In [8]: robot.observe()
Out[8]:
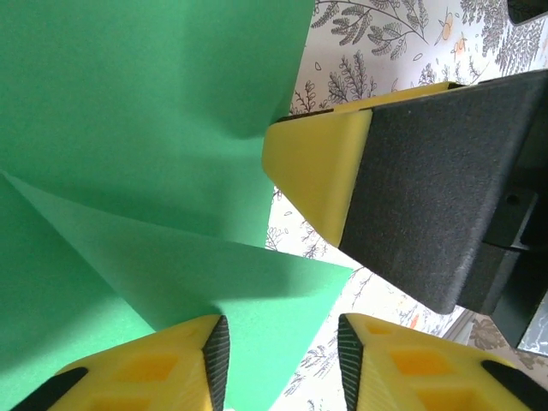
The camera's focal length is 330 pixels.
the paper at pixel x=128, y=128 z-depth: 8.7 centimeters
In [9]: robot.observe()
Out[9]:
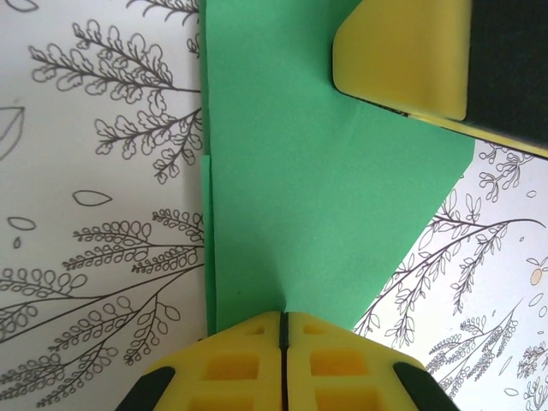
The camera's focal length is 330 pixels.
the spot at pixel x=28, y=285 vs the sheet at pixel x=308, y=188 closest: the spot at pixel x=28, y=285
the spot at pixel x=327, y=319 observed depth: 10.3 centimeters
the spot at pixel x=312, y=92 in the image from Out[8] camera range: 13.3 centimeters
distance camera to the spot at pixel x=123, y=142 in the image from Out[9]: 7.0 centimeters
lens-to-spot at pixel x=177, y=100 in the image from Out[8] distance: 9.4 centimeters
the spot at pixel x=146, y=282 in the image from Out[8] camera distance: 8.5 centimeters
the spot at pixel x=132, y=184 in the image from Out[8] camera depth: 9.2 centimeters
